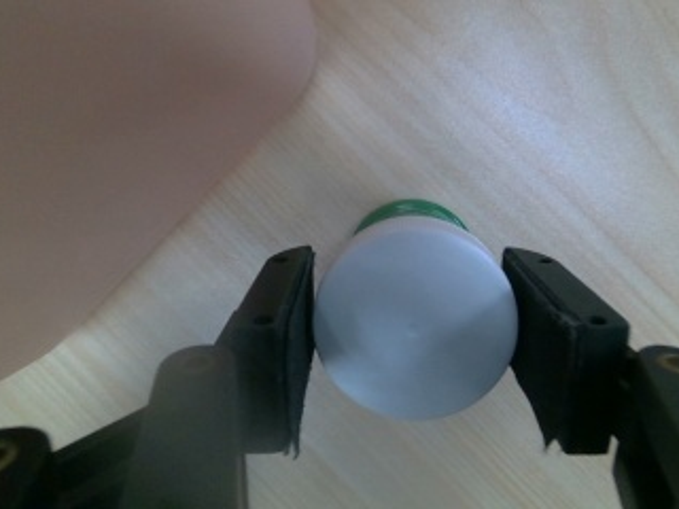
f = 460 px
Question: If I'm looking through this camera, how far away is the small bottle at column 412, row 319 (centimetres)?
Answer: 8.3 cm

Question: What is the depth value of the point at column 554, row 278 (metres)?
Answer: 0.084 m

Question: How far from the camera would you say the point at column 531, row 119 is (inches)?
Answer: 4.9 in

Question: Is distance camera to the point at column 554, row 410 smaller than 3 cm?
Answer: No

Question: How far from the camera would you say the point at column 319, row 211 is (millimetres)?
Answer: 141 mm

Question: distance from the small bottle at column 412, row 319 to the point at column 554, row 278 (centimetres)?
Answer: 2.8 cm

